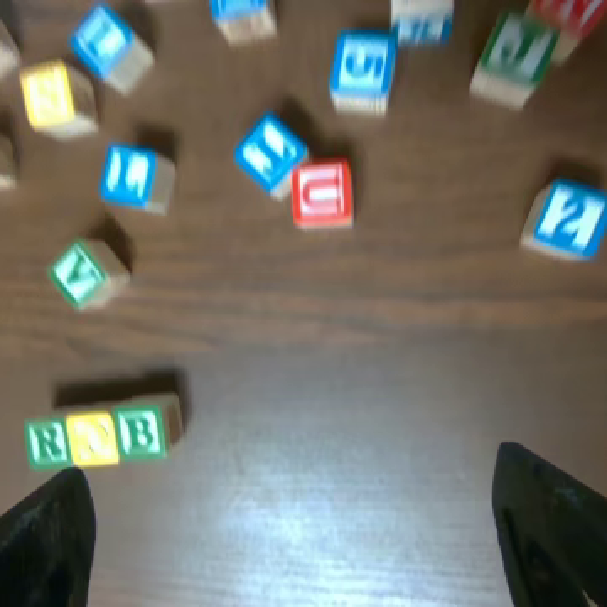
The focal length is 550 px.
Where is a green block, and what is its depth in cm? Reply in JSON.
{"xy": [46, 430], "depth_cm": 32.8}
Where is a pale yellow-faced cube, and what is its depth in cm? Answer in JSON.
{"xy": [56, 86], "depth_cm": 31.6}
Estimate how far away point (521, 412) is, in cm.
30.1
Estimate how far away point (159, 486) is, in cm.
34.8
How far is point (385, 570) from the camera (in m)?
0.321
